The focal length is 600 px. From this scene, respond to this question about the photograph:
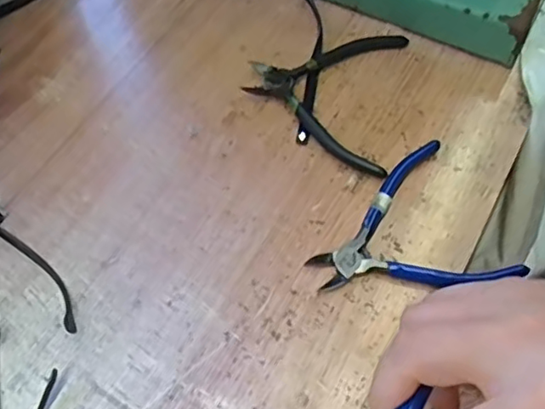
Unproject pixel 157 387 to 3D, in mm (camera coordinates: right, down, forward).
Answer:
(-63, 100, 341)

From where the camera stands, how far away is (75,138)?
1.386ft

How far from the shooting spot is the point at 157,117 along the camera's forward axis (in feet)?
1.406

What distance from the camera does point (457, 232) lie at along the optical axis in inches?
14.60

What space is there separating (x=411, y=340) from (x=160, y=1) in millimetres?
370

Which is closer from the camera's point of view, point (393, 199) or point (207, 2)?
point (393, 199)

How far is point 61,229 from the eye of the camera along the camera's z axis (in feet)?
1.280

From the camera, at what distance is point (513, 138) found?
40.3 centimetres

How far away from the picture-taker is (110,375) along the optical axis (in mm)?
346

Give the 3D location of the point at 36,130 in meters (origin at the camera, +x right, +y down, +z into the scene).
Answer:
(-0.168, -0.054, 0.427)

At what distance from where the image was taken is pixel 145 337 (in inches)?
13.95

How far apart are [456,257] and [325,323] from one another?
0.090 metres

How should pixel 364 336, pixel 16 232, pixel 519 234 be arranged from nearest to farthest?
pixel 364 336
pixel 16 232
pixel 519 234

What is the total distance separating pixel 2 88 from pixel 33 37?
0.174 ft

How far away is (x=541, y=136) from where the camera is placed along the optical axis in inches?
16.29

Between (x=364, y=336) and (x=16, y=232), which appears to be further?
(x=16, y=232)

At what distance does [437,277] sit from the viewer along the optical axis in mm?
351

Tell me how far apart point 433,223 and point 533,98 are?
0.406 feet

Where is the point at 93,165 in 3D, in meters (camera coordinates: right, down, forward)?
(-0.122, -0.028, 0.411)

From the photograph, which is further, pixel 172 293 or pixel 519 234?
pixel 519 234

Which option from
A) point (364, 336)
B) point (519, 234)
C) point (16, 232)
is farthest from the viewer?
point (519, 234)

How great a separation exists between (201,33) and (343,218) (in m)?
0.194
